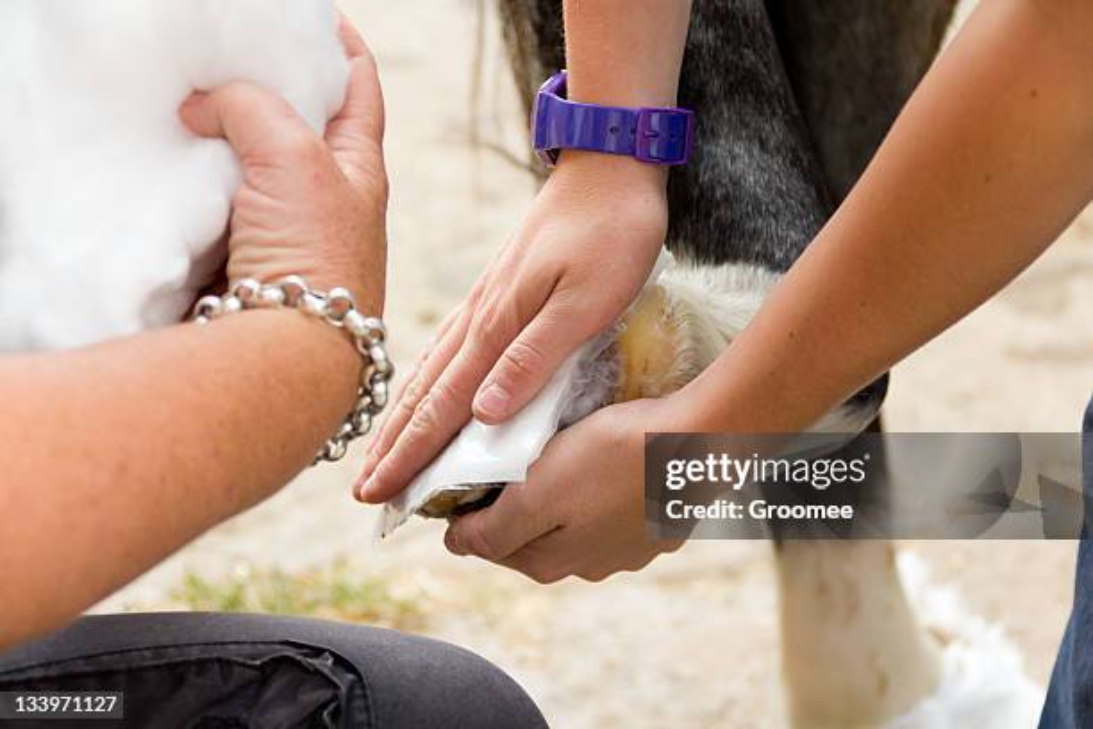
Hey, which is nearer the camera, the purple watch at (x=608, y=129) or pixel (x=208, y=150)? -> Pixel (x=208, y=150) is in front.
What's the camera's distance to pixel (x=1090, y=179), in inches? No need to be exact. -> 33 in from the camera.
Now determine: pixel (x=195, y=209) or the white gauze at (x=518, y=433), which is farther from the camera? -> It's the white gauze at (x=518, y=433).
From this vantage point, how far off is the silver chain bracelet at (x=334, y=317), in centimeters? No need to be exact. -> Close to 86 cm.
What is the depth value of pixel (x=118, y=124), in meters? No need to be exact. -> Estimated at 0.86 m.
